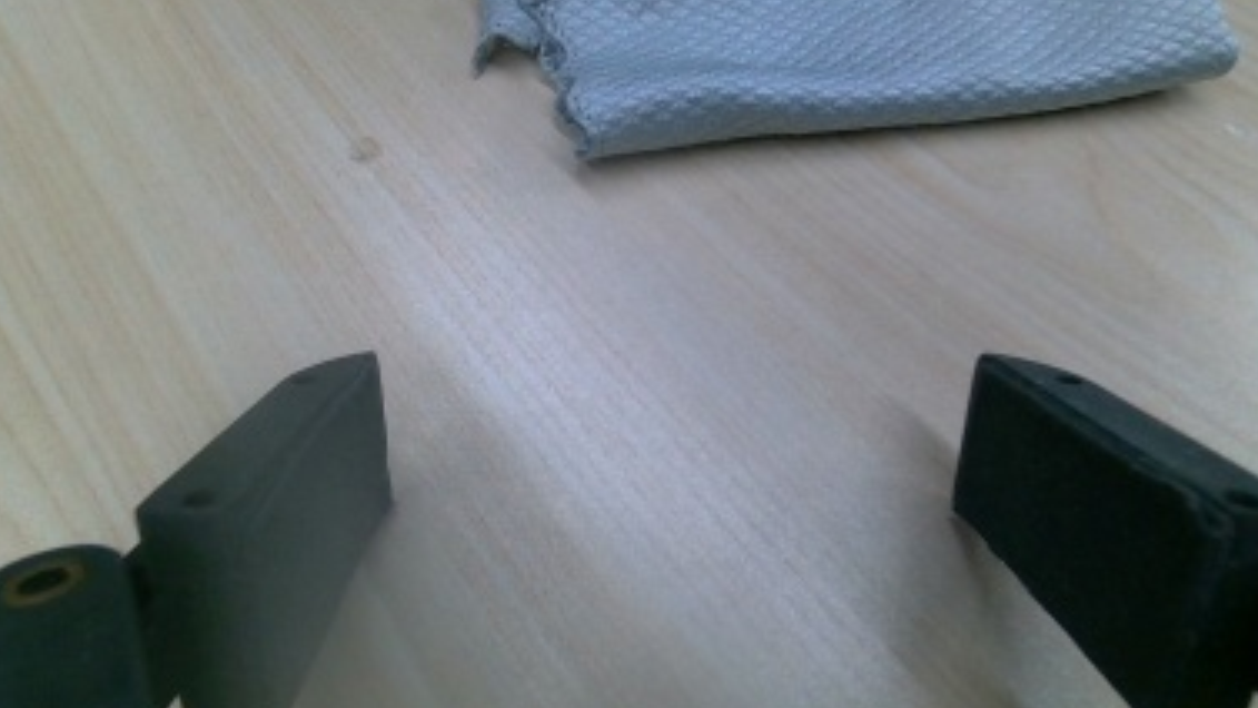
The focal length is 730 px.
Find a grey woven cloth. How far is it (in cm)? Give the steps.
Position in the image: (699, 45)
Edge pixels: (478, 55), (1236, 55)
Apparent span = 1236 - 478 = 758 px
Real span ≈ 14.3 cm
Depth = focal length · real span / apparent span = 730 · 14.3 / 758 = 13.8 cm
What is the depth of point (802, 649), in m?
0.09
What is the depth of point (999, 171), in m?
0.13
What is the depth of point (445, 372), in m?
0.11
